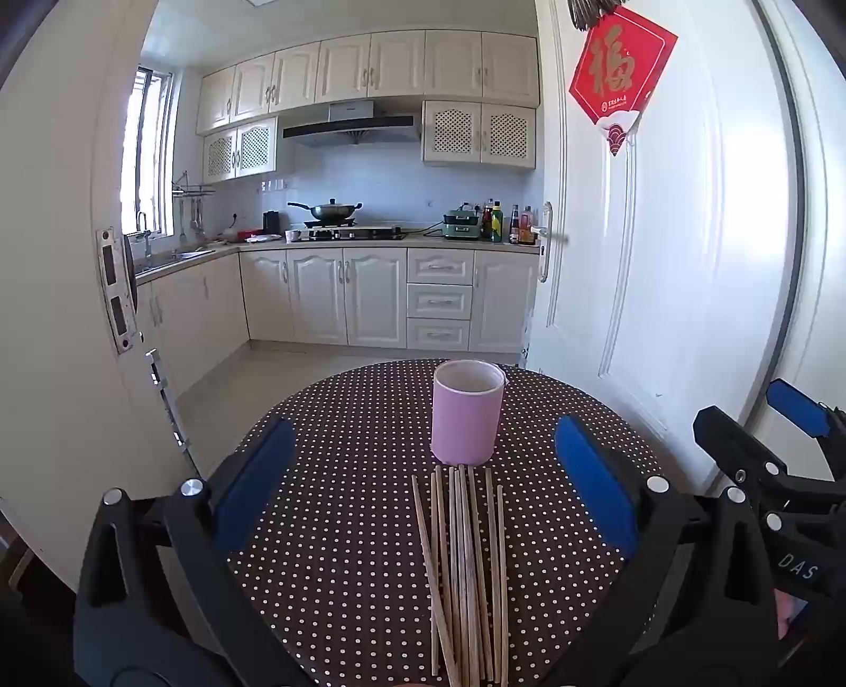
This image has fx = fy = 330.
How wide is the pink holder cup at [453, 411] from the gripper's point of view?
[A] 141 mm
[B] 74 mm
B
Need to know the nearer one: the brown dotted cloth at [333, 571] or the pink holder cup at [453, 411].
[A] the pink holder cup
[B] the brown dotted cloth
B
